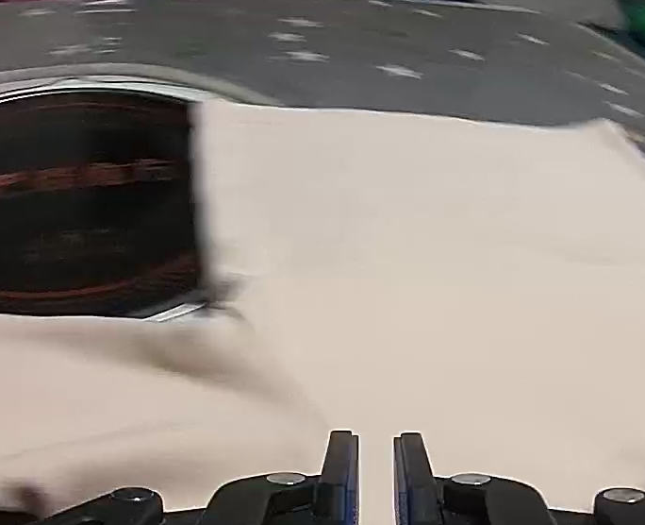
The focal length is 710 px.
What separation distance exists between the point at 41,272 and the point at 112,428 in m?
0.096

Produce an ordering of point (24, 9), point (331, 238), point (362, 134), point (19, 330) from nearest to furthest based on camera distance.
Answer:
point (19, 330), point (331, 238), point (362, 134), point (24, 9)

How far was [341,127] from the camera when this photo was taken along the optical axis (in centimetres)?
39.2

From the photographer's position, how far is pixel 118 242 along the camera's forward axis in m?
0.295

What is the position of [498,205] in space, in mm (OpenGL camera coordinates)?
(88, 29, -345)

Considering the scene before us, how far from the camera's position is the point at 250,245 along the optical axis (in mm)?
292

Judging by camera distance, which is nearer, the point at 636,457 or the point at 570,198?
the point at 636,457

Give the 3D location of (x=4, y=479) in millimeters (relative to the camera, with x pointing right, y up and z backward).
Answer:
(-89, -59, -173)

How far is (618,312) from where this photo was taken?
270 mm

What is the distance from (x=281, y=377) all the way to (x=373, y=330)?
44 millimetres

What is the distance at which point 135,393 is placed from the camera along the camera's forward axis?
22.2 cm

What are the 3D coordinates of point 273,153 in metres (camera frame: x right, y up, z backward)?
(-0.025, 0.056, -0.359)

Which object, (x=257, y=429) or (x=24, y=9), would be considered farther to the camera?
(x=24, y=9)

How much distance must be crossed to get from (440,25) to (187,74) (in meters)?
0.297

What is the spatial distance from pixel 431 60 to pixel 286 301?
1.126ft

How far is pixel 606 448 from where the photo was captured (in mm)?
212

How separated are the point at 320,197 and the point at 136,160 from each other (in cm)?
10.3

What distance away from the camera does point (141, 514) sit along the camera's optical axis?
0.089 metres

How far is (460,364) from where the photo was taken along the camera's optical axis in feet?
0.798

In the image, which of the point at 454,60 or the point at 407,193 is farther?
the point at 454,60

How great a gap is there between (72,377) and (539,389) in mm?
162

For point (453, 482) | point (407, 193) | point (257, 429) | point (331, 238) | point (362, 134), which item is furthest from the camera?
point (362, 134)

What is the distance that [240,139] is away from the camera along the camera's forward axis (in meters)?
0.364
